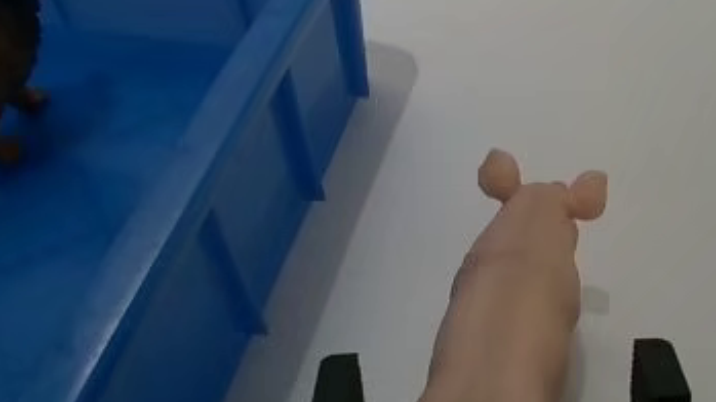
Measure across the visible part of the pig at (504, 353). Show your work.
Physical size ≈ 2.8 cm
Opposite edges: (435, 339), (572, 368)
Size in the image = √((572 - 435)² + (368 - 339)²) = 140 px
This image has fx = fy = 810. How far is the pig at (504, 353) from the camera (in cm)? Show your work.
Distance from the camera = focal length · physical size / size in the image = 810 · 2.8 / 140 = 16.2 cm
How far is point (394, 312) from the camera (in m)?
0.217
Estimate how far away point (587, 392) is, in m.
0.201
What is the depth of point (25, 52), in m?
0.231
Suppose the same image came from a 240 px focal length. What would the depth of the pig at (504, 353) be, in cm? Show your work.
Distance from the camera = focal length · physical size / size in the image = 240 · 2.8 / 140 = 4.8 cm
